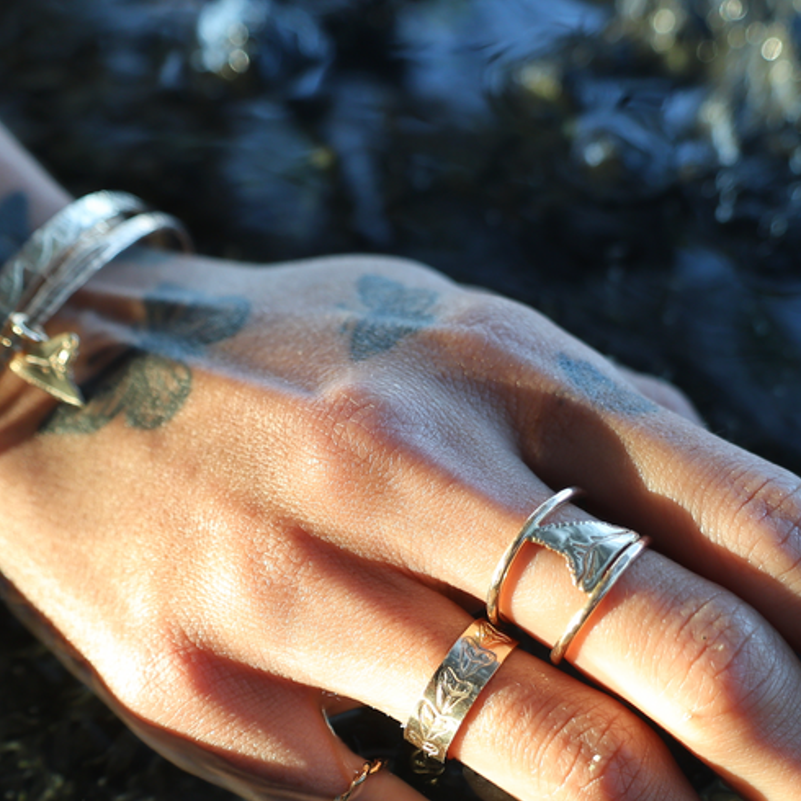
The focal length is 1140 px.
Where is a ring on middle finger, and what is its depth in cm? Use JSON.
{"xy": [579, 556], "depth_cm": 14.8}
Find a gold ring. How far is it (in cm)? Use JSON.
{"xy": [456, 687], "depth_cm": 15.0}
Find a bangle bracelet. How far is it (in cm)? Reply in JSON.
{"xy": [13, 335], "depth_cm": 17.5}
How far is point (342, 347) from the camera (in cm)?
17.4
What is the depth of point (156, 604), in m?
0.160
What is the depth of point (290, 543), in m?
0.158
